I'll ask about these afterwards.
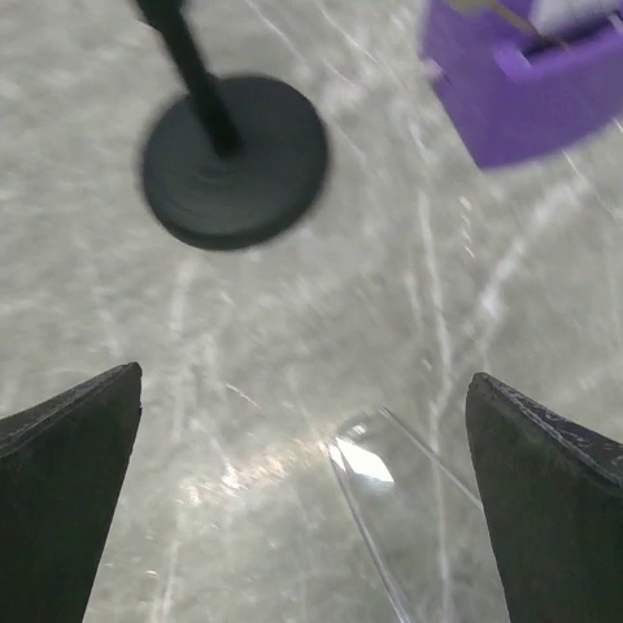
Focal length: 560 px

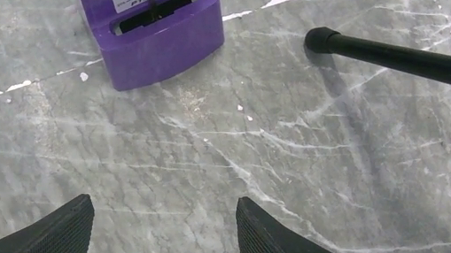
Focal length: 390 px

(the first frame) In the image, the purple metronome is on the right.
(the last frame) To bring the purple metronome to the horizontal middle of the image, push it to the right.
